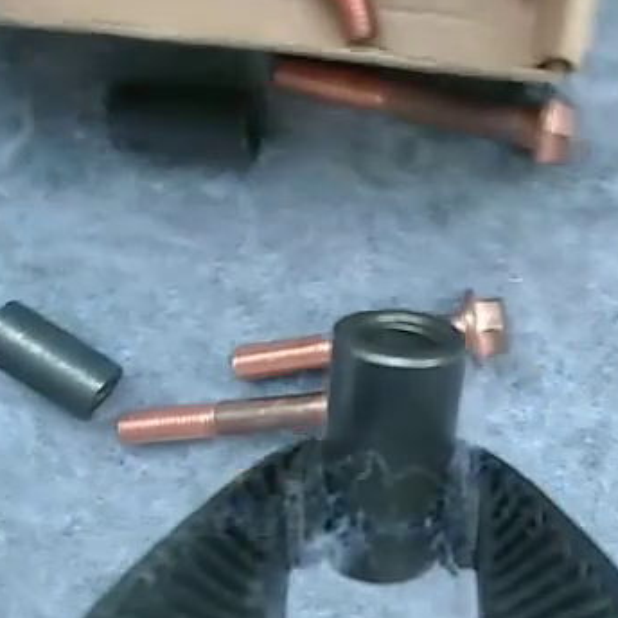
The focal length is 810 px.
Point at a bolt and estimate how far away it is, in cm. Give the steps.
Location: (541, 130)
Edge pixels: (279, 87), (573, 134)
Size in pixels = √((573 − 279)² + (134 − 87)²) = 298 px
Physical size ≈ 7.2 cm
Depth = focal length × physical size / size in pixels = 810 × 7.2 / 298 = 19.6 cm
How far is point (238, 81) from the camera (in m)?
0.203
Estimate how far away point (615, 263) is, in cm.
20.9
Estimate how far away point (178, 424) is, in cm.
22.1
